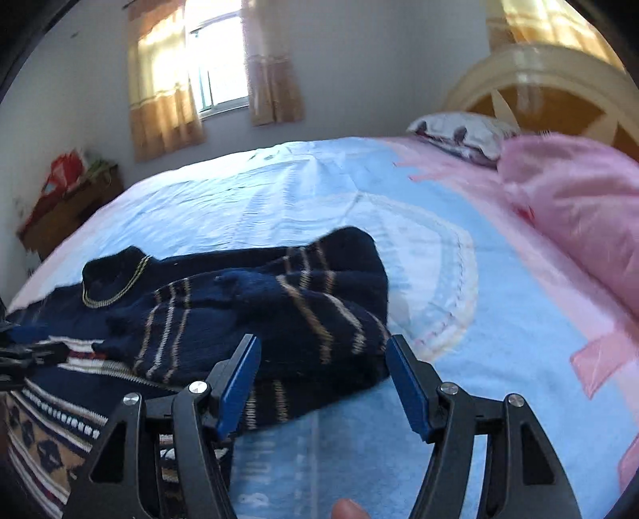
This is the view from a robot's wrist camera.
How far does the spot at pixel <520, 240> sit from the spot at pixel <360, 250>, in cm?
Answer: 24.5 cm.
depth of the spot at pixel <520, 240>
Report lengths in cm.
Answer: 25.3 cm.
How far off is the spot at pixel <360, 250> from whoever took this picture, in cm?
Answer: 20.5 cm.
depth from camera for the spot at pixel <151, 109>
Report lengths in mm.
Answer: 1383 mm.
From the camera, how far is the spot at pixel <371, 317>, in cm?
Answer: 14.4 cm.
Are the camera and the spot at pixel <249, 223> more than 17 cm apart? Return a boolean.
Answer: True
